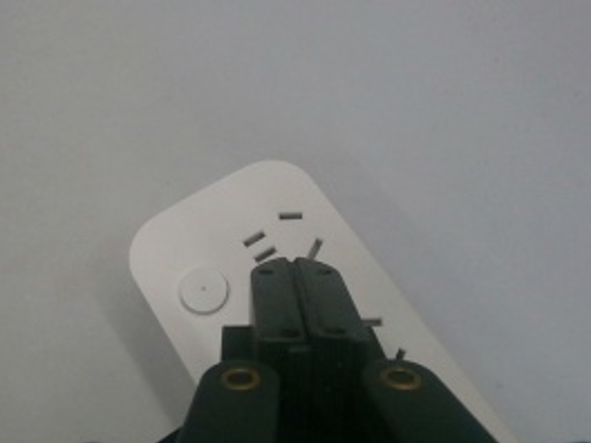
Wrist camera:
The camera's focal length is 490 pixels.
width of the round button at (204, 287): 0.014 metres
